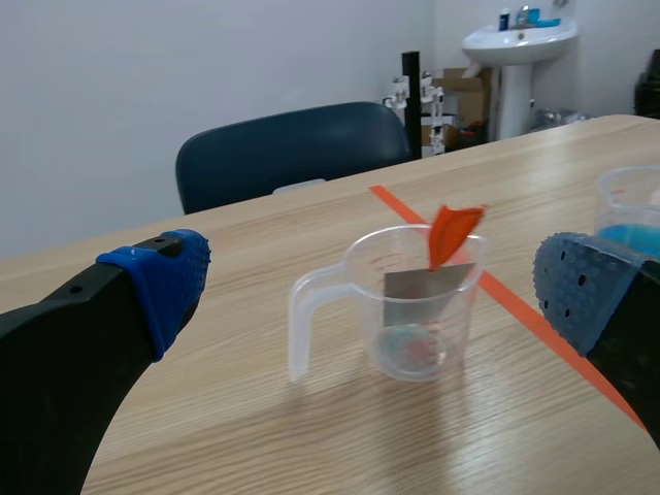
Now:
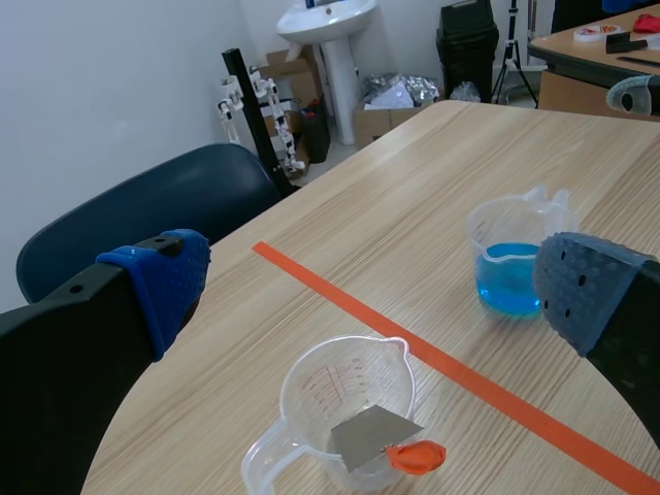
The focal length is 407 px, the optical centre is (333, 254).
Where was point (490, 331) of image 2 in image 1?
hidden
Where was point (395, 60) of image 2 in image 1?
[579, 98]
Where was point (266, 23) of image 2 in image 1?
[453, 39]
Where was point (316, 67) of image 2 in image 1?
[489, 90]
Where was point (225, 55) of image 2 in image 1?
[404, 54]
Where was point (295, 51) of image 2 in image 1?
[474, 70]
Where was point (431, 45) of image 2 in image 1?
[628, 90]
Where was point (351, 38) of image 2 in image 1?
[536, 67]
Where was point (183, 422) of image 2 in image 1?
[257, 286]
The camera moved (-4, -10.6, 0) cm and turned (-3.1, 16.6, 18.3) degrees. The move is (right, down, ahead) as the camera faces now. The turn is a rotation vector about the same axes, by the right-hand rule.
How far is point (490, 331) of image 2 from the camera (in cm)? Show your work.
In image 1: hidden, so can't triangulate
Estimated depth ≈ 38.3 cm
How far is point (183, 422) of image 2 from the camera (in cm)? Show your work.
In image 1: (257, 286)
Lens distortion: small
With the camera's turn undone = (257, 286) rotated by (3.1, -16.6, -18.3) degrees = (139, 311)
Parallax in y = 311 - 422 = -111 px
Pixels from centre = 311 - 254 = 57 px
Depth = (focal length · move down - pixels from centre · move ahead) / parallax = (407 · (-10.6) - 57 · 0) / (-111) = (-4314.2 - 0) / (-111) = -4314.2 / (-111) = 38.9 cm
